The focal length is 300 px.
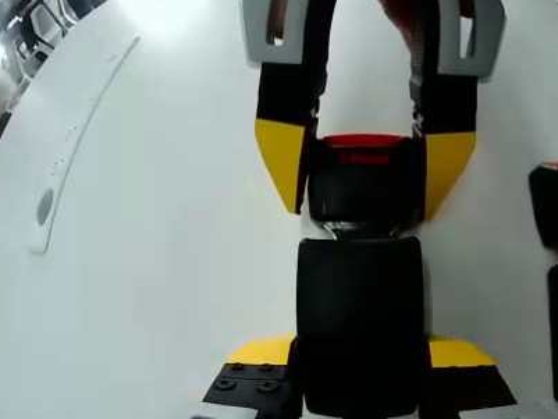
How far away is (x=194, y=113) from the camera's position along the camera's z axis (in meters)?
0.20

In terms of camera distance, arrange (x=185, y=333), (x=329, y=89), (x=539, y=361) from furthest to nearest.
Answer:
(x=329, y=89), (x=185, y=333), (x=539, y=361)

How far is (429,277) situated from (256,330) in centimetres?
8.4

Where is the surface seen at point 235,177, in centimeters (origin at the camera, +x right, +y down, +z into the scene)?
(-2.5, -1.8, 16.6)

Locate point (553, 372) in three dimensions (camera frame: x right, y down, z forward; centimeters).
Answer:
(12.1, 8.3, 7.8)

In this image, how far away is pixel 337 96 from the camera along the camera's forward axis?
0.17m

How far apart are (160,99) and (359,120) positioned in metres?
0.16

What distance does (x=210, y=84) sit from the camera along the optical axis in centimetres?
20.8

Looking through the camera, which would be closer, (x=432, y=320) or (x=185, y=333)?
(x=432, y=320)

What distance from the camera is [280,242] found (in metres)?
0.14

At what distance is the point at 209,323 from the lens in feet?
0.46

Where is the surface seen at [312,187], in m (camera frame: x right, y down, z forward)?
(0.015, -0.010, 0.131)

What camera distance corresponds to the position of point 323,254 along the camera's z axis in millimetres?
104

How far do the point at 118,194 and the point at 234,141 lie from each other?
96 millimetres

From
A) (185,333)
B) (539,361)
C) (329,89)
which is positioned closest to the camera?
(539,361)

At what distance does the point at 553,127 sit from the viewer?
119 millimetres

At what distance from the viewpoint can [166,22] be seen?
0.958 ft

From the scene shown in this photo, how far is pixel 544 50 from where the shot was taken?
0.14 meters

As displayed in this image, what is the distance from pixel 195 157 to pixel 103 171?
3.74 inches

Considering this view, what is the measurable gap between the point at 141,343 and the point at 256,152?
0.430 feet

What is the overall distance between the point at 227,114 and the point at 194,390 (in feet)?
0.54

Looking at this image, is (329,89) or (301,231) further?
(329,89)

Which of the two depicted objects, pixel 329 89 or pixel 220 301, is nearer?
pixel 220 301
